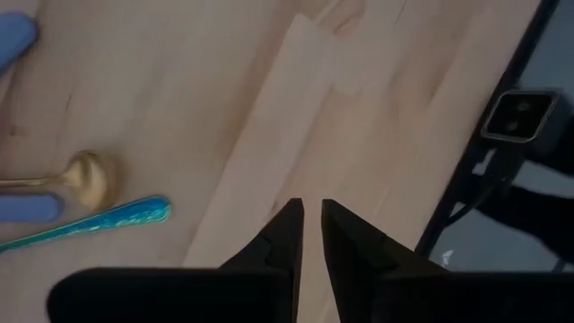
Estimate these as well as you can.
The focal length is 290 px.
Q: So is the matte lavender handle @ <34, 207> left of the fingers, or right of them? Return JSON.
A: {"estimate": "left"}
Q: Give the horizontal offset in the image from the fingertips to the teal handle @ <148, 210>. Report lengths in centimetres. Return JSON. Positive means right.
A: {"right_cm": -11.0}
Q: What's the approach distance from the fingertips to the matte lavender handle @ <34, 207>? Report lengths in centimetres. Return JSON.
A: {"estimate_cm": 6.5}
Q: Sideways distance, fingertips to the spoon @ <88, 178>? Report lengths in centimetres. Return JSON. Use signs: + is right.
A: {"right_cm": -13.9}
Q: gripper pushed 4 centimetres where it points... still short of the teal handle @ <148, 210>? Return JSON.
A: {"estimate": true}
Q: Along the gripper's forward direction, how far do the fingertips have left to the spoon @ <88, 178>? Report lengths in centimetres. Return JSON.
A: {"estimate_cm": 7.3}
